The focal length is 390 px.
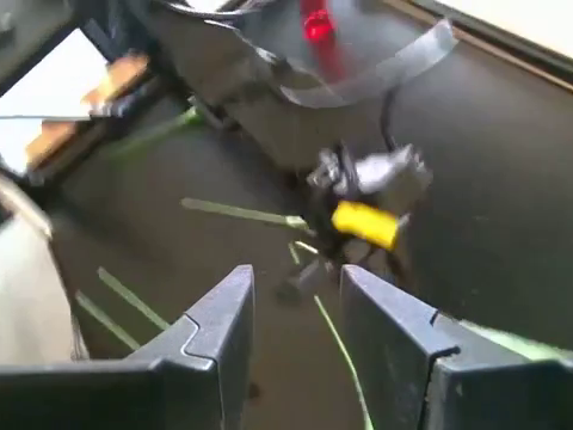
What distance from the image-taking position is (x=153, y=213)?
0.635 meters

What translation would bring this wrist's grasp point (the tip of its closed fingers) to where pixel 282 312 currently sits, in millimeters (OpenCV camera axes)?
(-12, 107, 393)

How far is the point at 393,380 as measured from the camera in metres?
0.075

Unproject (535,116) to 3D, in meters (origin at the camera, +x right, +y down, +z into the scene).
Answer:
(0.321, -0.127, 0.513)

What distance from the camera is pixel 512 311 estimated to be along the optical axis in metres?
0.429

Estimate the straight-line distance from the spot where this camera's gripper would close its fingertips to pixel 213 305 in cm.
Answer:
3.8

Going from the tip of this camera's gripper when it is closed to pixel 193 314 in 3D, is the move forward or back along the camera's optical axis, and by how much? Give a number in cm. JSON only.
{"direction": "back", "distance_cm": 3.6}

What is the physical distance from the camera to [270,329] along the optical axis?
19.60 inches

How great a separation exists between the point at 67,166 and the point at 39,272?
1.391 meters

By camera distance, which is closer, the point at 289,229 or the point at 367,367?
the point at 367,367

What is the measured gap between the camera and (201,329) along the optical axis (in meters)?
0.067

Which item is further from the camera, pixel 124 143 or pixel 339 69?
pixel 124 143

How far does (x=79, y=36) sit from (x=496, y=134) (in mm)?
971

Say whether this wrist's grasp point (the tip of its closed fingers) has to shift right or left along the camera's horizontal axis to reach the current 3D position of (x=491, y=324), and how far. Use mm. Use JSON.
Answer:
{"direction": "right", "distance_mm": 216}

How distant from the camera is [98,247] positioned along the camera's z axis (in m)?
0.641

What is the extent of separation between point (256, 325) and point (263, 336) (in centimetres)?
1.7

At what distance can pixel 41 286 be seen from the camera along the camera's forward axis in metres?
1.790

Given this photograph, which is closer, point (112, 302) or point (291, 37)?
point (112, 302)

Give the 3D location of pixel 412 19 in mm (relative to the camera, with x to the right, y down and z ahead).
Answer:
(205, -320, 642)

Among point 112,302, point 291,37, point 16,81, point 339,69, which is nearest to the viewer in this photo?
point 112,302

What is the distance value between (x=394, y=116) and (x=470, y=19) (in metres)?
0.193

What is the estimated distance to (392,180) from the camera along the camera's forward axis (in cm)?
28.8

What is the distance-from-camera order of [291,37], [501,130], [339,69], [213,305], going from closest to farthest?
[213,305] < [501,130] < [339,69] < [291,37]

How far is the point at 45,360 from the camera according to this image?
1612mm

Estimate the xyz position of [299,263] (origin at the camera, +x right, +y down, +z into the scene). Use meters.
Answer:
(0.016, 0.065, 0.523)

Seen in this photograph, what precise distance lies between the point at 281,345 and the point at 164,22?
38.0 centimetres

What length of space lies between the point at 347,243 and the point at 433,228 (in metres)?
0.215
